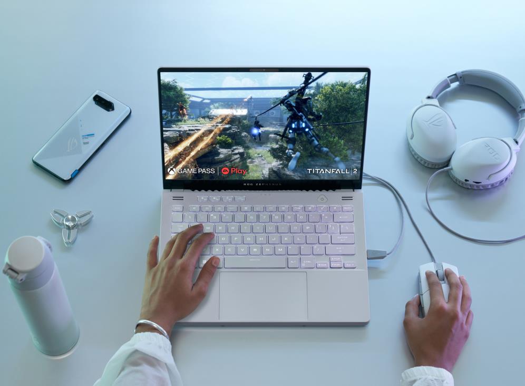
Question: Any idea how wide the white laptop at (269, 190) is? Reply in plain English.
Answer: The white laptop at (269, 190): about 31.6 cm.

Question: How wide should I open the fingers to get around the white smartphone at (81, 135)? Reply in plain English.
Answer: My estimate is 7.1 cm.

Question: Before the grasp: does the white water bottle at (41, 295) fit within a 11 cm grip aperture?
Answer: Yes

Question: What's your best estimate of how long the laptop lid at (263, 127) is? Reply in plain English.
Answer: I'd say 31.4 cm.

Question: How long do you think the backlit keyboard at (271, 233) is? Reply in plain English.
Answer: It's about 28.1 cm long.

